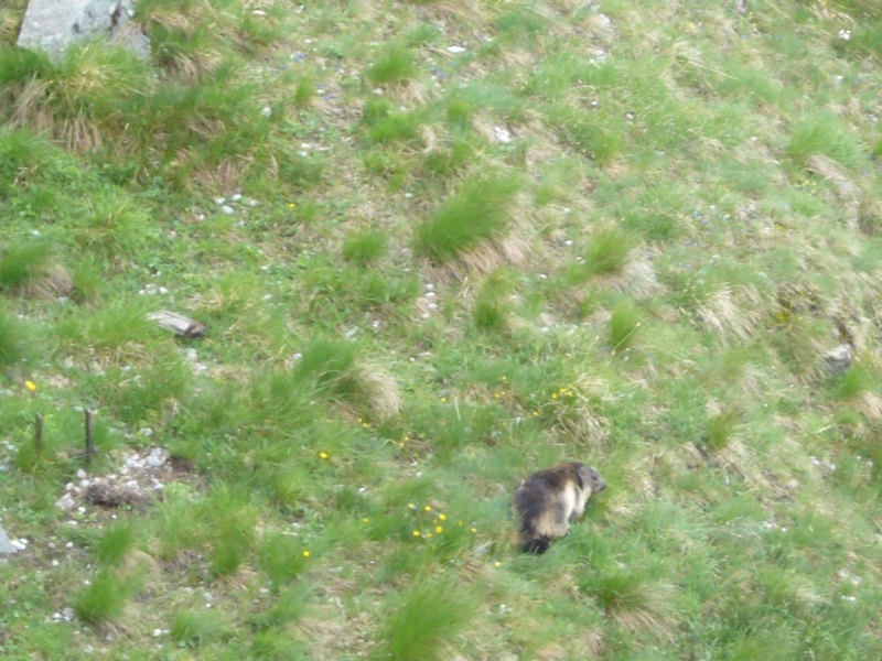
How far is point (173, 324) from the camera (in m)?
9.473
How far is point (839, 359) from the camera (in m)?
9.357
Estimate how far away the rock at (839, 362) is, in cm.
940.0
